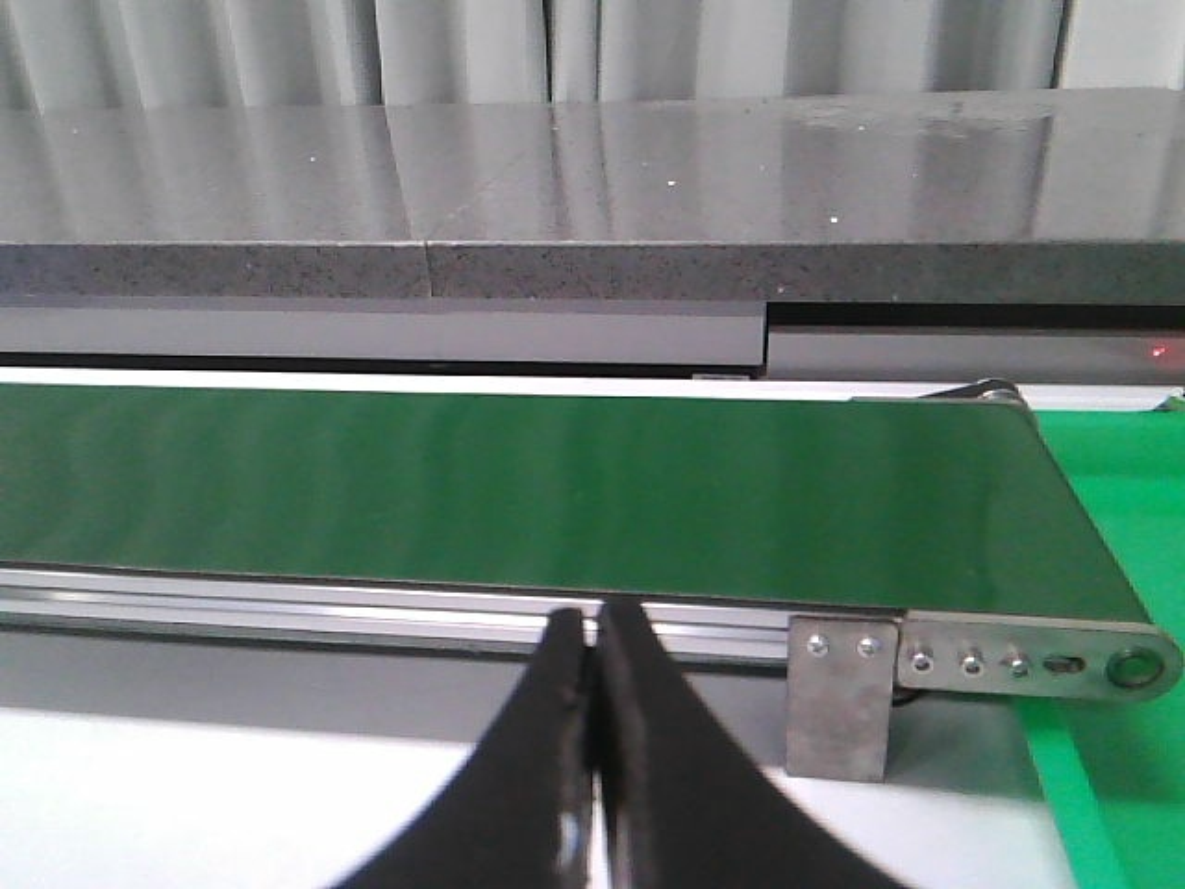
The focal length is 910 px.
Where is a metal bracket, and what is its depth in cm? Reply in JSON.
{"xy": [843, 693], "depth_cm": 30.0}
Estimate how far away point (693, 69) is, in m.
1.163
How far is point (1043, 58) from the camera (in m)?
1.080
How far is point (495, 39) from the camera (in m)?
1.143
